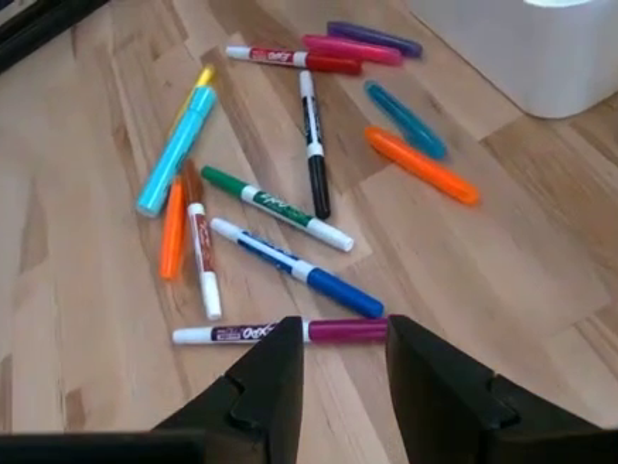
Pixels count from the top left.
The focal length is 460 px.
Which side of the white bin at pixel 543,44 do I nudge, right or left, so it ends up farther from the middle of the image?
Left
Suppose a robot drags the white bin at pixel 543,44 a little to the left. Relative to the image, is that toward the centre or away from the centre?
Toward the centre
